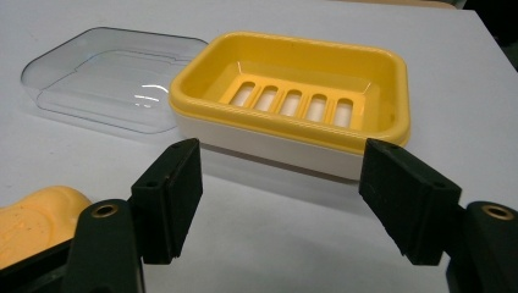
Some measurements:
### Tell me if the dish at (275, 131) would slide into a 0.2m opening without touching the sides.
Yes.

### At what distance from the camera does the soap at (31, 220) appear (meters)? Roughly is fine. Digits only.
0.10

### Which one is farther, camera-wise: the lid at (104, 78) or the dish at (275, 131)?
lid

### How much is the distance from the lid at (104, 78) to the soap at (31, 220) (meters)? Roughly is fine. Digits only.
0.16

